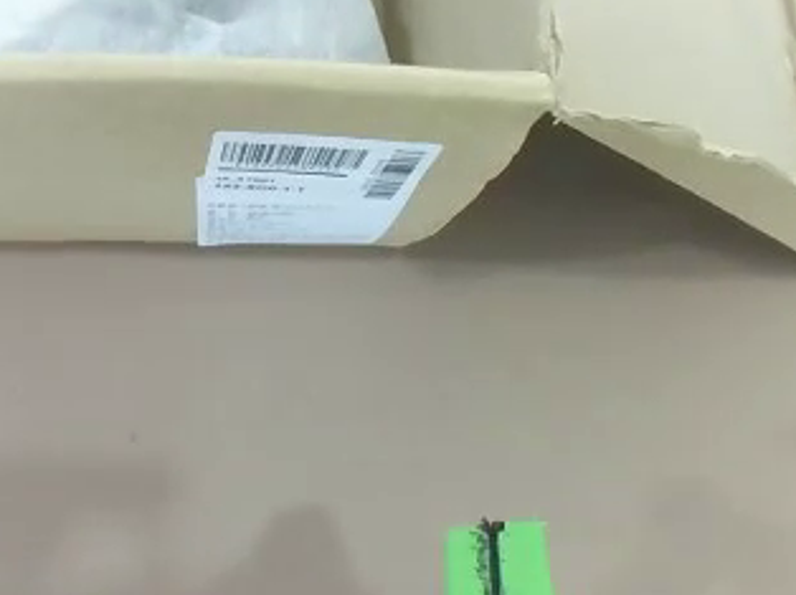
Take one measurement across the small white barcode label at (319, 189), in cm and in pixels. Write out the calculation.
Real size ≈ 5.2 cm
Edges: (196, 189), (414, 189)
Size in pixels = 414 - 196 = 218 px
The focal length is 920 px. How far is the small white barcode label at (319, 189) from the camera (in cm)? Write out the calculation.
Depth = focal length × real size / size in pixels = 920 × 5.2 / 218 = 21.9 cm
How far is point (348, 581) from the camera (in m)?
0.27
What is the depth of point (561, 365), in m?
0.30
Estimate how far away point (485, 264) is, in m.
0.30
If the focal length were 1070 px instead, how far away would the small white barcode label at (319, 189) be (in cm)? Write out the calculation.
Depth = focal length × real size / size in pixels = 1070 × 5.2 / 218 = 25.5 cm
